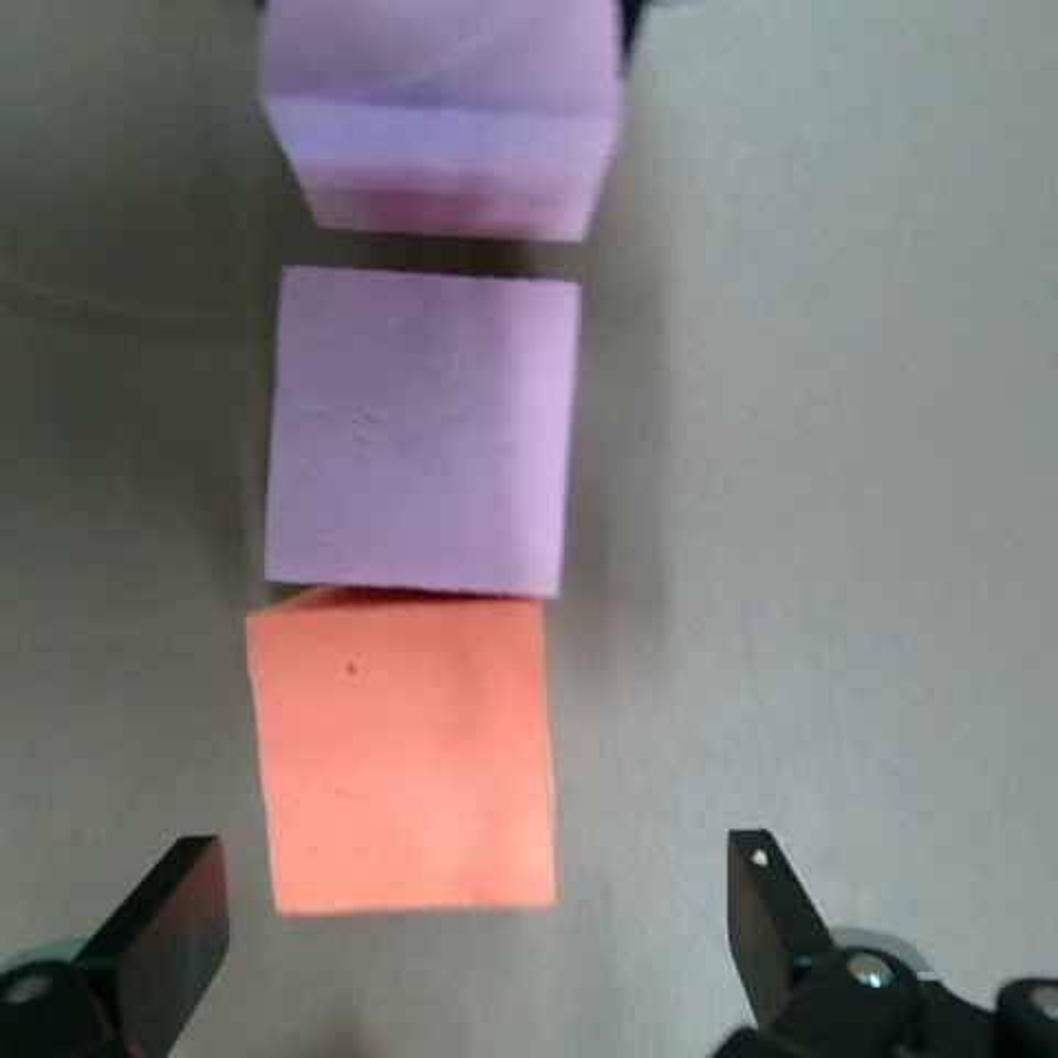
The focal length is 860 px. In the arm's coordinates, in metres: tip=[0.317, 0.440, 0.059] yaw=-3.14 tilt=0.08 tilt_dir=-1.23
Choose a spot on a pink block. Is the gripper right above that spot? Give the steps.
Pink block: pixel (424, 115)
Where the gripper would land: (480, 832)
Error right in the picture ≈ -0.008 m
Error up in the picture ≈ 0.136 m
Picture right, in the arm's axes = (cos(yaw), sin(yaw)) = (cos(-3.14), sin(-3.14)) = (-1.000, -0.002)
Picture up, in the arm's axes = (-sin(yaw), cos(yaw)) = (0.002, -1.000)
Move = error right × picture right + error up × picture up = -0.008 × (-1.000, -0.002) + 0.136 × (0.002, -1.000) = (0.008, -0.136) m
Goal = tip + move = (0.317, 0.440) + (0.008, -0.136) = (0.325, 0.304) m
Distance to move = √(0.008² + (-0.136)²) = 0.136 m
Lined up (within 0.02 m)? 0.136 ≥ 0.02, so no
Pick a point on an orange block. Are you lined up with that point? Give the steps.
Orange block: pixel (400, 699)
Where the gripper would land: (480, 832)
Error right in the picture ≈ -0.016 m
Error up in the picture ≈ 0.027 m
Picture right, in the arm's axes = (cos(yaw), sin(yaw)) = (cos(-3.14), sin(-3.14)) = (-1.000, -0.002)
Picture up, in the arm's axes = (-sin(yaw), cos(yaw)) = (0.002, -1.000)
Move = error right × picture right + error up × picture up = -0.016 × (-1.000, -0.002) + 0.027 × (0.002, -1.000) = (0.016, -0.027) m
Goal = tip + move = (0.317, 0.440) + (0.016, -0.027) = (0.333, 0.413) m
Distance to move = √(0.016² + (-0.027)²) = 0.031 m
Lined up (within 0.02 m)? 0.031 ≥ 0.02, so no
